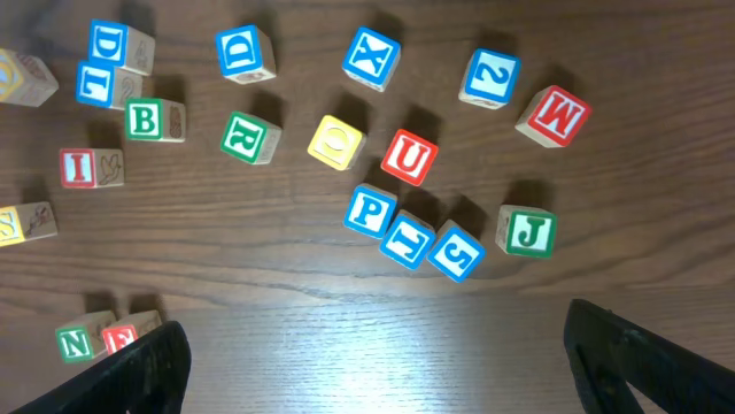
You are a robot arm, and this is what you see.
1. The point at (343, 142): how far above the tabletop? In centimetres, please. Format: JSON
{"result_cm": 3}
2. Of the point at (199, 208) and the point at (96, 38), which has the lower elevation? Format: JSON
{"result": "point at (199, 208)"}
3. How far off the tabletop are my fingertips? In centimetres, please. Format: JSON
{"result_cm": 20}
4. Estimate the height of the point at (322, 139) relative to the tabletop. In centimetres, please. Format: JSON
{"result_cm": 3}
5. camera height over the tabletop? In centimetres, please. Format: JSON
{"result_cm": 29}
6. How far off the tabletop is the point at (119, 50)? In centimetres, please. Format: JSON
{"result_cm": 3}
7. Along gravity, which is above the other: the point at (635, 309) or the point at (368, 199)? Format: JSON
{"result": "point at (368, 199)"}
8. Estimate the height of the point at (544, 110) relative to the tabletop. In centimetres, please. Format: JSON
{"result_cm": 3}
